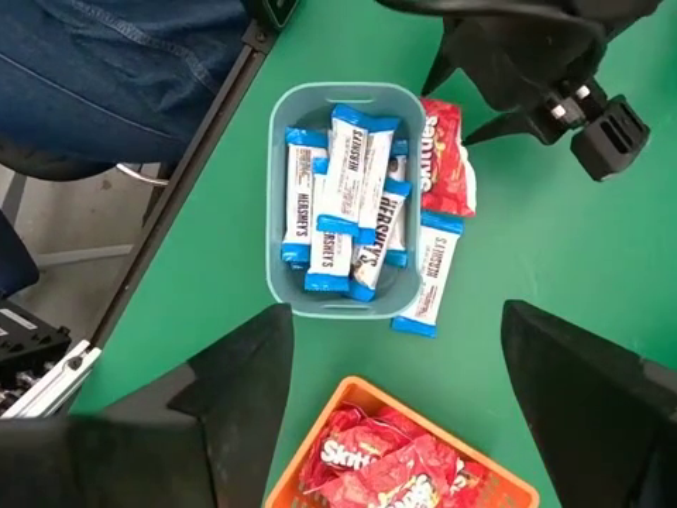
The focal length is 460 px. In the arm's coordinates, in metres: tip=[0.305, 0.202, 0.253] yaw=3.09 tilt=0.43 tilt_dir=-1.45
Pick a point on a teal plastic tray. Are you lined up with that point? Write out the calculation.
Teal plastic tray: at (278, 212)
Where the gripper would land: (389, 300)
Error right in the image ≈ -0.076 m
Error up in the image ≈ 0.061 m
Image right, in the arm's axes = (cos(yaw), sin(yaw)) = (cos(3.09), sin(3.09)) = (-0.999, 0.052)
Image up, in the arm's axes = (-sin(yaw), cos(yaw)) = (-0.052, -0.999)
Move = error right · image right + error up · image up = -0.076 · (-0.999, 0.052) + 0.061 · (-0.052, -0.999) = (0.073, -0.065) m
New position = tip + move = (0.305, 0.202) + (0.073, -0.065) = (0.378, 0.137) m
Length of the move = √(0.073² + (-0.065)²) = 0.098 m
Lined up (within 0.02 m)? 0.098 ≥ 0.02, so no
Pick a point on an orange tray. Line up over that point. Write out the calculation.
Orange tray: at (381, 459)
Where the gripper would land: (389, 300)
Error right in the image ≈ -0.005 m
Error up in the image ≈ -0.109 m
Image right, in the arm's axes = (cos(yaw), sin(yaw)) = (cos(3.09), sin(3.09)) = (-0.999, 0.052)
Image up, in the arm's axes = (-sin(yaw), cos(yaw)) = (-0.052, -0.999)
Move = error right · image right + error up · image up = -0.005 · (-0.999, 0.052) + (-0.109) · (-0.052, -0.999) = (0.011, 0.109) m
New position = tip + move = (0.305, 0.202) + (0.011, 0.109) = (0.316, 0.311) m
Length of the move = √(0.011² + 0.109²) = 0.110 m
Lined up before moving (within 0.02 m)? 0.110 ≥ 0.02, so no
